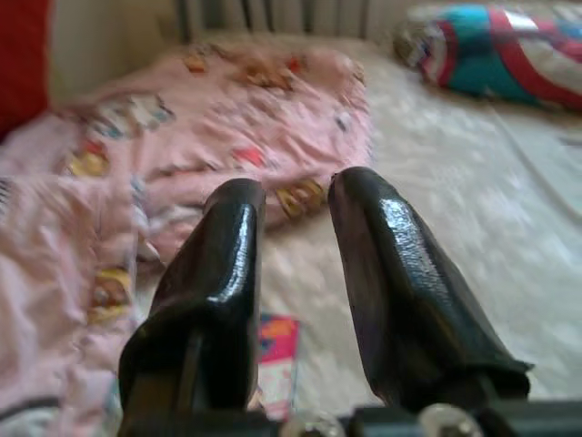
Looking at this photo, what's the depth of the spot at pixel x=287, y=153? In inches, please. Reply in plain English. The camera's distance to the spot at pixel x=287, y=153 comes out to 26.8 inches.
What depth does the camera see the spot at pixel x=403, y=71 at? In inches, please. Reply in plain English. Looking through the camera, the spot at pixel x=403, y=71 is about 42.9 inches away.
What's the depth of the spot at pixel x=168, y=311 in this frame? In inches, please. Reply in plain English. The camera is separated from the spot at pixel x=168, y=311 by 2.7 inches.
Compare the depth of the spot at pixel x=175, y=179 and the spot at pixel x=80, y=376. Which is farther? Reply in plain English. Comparing how far the spot at pixel x=175, y=179 and the spot at pixel x=80, y=376 are from the camera, the farther is the spot at pixel x=175, y=179.
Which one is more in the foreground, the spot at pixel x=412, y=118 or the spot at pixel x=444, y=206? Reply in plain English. Of the spot at pixel x=412, y=118 and the spot at pixel x=444, y=206, the lower depth value goes to the spot at pixel x=444, y=206.
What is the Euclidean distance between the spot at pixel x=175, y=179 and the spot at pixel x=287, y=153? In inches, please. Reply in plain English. Going straight from the spot at pixel x=175, y=179 to the spot at pixel x=287, y=153 covers 8.7 inches.
